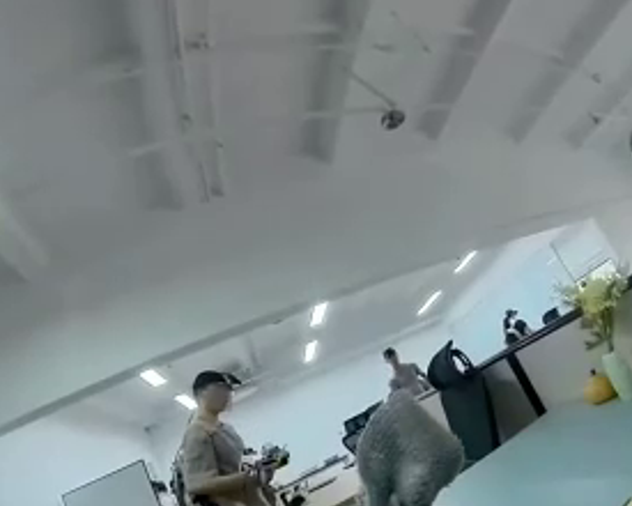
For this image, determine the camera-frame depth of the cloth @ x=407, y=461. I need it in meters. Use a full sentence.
In camera coordinates, the cloth @ x=407, y=461 has a depth of 0.087 meters.

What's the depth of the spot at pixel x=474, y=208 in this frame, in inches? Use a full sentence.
From the lens, the spot at pixel x=474, y=208 is about 138.7 inches away.

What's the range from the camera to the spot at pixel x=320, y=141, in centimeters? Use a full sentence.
Along the camera's viewing axis, the spot at pixel x=320, y=141 is 349.5 centimeters out.

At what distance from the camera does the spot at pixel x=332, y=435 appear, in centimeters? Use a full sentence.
The spot at pixel x=332, y=435 has a depth from the camera of 484.9 centimeters.

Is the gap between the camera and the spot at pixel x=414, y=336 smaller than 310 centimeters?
no

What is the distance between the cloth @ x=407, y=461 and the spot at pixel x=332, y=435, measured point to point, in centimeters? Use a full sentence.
The segment joining the cloth @ x=407, y=461 and the spot at pixel x=332, y=435 has a length of 546.7 centimeters.

